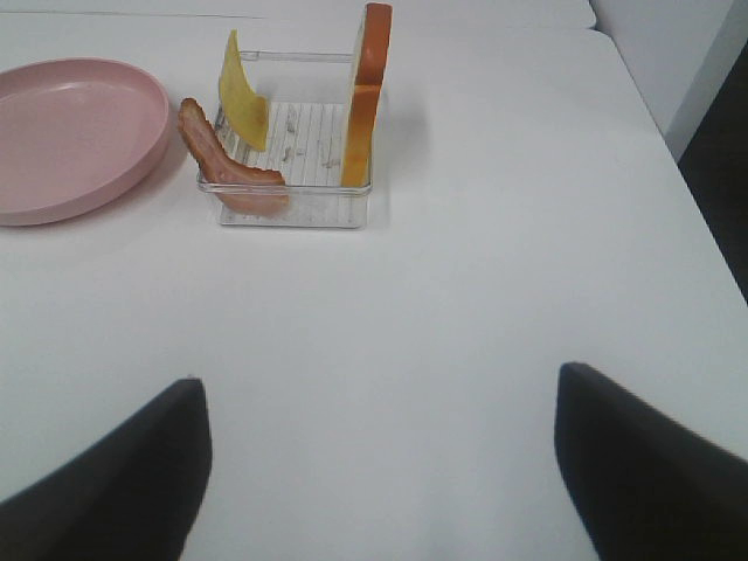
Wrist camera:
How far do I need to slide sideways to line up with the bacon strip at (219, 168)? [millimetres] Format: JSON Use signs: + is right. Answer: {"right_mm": -112}
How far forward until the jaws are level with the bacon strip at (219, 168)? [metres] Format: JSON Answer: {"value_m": 0.347}
